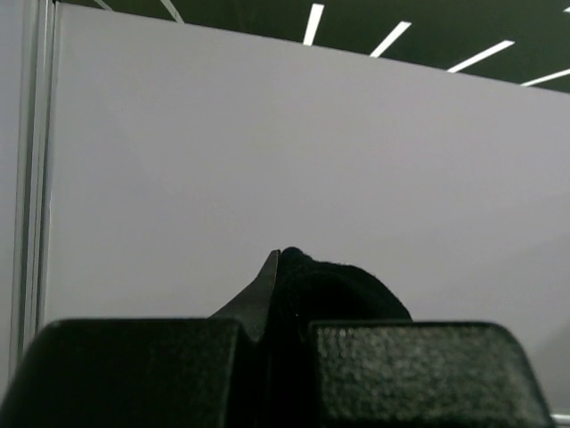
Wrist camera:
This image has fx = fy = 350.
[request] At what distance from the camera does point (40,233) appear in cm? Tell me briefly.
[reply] About 47.4 cm from the camera.
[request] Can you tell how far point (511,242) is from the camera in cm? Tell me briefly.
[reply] About 55.7 cm from the camera.
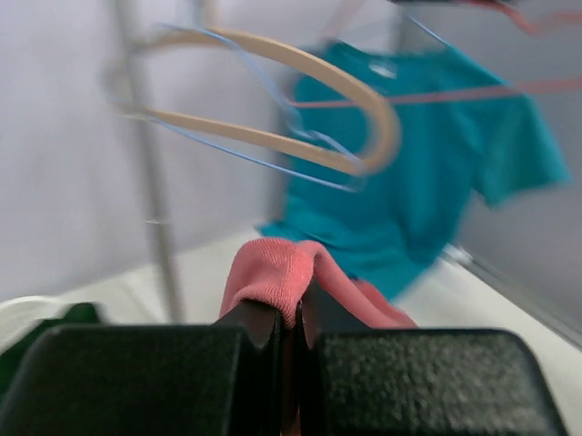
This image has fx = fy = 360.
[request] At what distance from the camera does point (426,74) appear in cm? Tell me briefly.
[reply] About 53.6 cm from the camera.
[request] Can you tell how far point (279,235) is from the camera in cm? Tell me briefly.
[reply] About 78.4 cm from the camera.
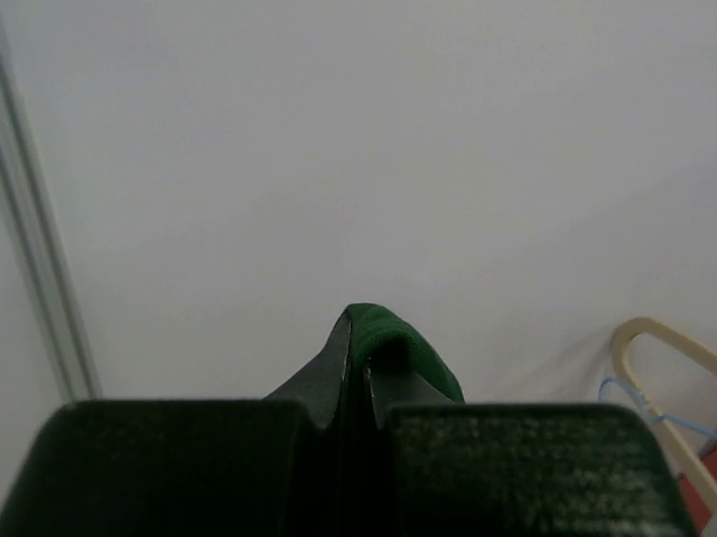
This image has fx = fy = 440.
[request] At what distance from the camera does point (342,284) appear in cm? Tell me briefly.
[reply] About 46.0 cm from the camera.
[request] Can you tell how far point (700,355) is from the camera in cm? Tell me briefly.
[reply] About 43.8 cm from the camera.
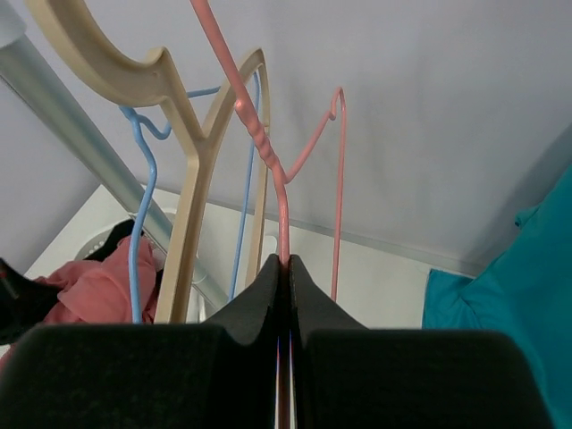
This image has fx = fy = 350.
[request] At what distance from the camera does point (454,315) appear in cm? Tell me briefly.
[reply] About 52.9 cm from the camera.
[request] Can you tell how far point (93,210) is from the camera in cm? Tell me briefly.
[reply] About 81.7 cm from the camera.
